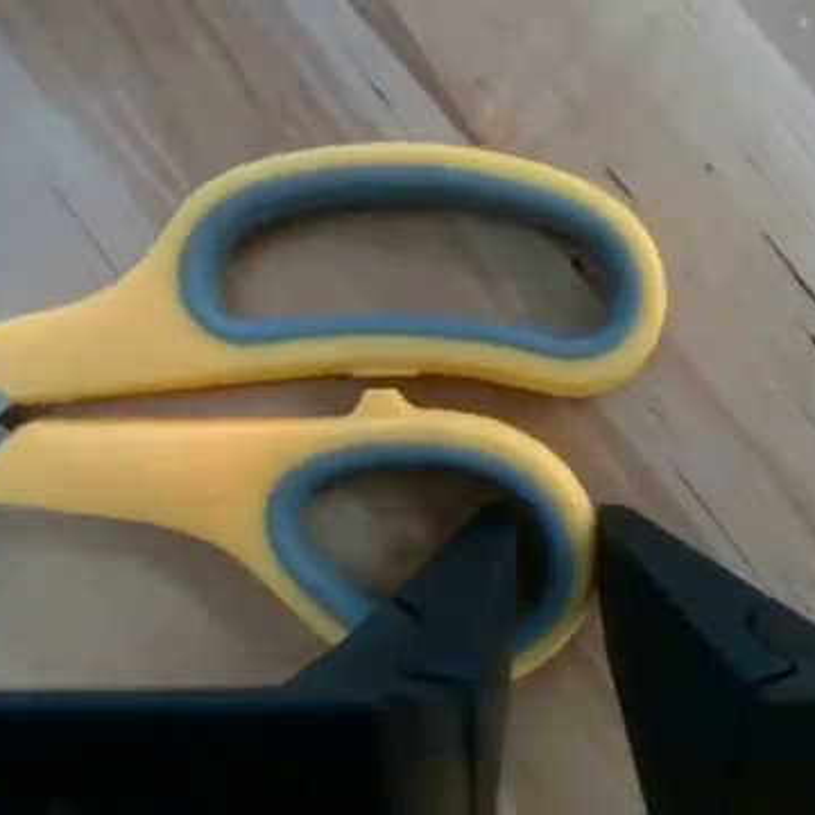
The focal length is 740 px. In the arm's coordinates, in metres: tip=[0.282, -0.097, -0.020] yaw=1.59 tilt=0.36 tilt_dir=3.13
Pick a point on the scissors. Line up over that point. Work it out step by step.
Scissors: at (216, 478)
Where the gripper would land: (566, 533)
Offset right in the picture ≈ -0.047 m
Offset up in the picture ≈ 0.010 m
Picture right, in the arm's axes = (cos(yaw), sin(yaw)) = (cos(1.59), sin(1.59)) = (-0.019, 1.000)
Picture up, in the arm's axes = (-sin(yaw), cos(yaw)) = (-1.000, -0.019)
Move = offset right × picture right + offset up × picture up = -0.047 × (-0.019, 1.000) + 0.010 × (-1.000, -0.019) = (-0.009, -0.047) m
Target = tip + move = (0.282, -0.097) + (-0.009, -0.047) = (0.273, -0.144) m
Distance to move = √((-0.009)² + (-0.047)²) = 0.048 m
Lined up to begin with (within 0.02 m)? 0.048 ≥ 0.02, so no
